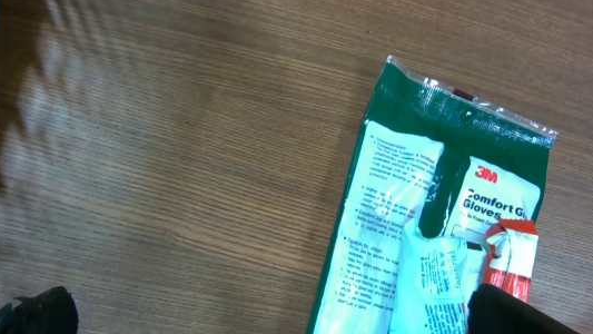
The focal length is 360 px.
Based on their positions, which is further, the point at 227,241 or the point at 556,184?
the point at 556,184

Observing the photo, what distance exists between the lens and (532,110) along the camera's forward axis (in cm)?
27.9

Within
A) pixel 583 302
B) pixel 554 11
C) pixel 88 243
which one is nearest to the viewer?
pixel 88 243

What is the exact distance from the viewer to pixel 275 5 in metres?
0.256

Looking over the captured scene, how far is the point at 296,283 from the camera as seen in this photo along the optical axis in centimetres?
22.4

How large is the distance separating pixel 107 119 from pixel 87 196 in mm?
49

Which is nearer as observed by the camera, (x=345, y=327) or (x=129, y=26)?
(x=345, y=327)

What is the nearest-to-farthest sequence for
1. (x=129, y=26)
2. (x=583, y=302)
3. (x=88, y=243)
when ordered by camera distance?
(x=88, y=243) → (x=129, y=26) → (x=583, y=302)

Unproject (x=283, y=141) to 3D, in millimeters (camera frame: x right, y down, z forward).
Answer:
(-9, -16, 239)

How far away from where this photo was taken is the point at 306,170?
0.238m

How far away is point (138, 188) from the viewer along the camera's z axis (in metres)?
0.217

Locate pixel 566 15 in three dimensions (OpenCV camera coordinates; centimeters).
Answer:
(21.6, -12.2, 30.0)

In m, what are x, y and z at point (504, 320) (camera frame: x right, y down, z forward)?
(0.042, 0.031, 0.073)

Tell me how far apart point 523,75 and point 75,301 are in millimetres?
344

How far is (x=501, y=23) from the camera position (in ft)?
0.944

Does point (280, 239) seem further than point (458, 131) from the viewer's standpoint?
No

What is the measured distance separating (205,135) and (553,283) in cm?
26.2

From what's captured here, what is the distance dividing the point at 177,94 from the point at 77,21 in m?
0.080

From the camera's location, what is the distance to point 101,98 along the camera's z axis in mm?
222

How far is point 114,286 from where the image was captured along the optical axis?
0.205 meters

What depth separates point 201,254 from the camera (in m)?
0.217

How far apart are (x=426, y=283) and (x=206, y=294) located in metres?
0.127

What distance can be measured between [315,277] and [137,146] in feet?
0.455
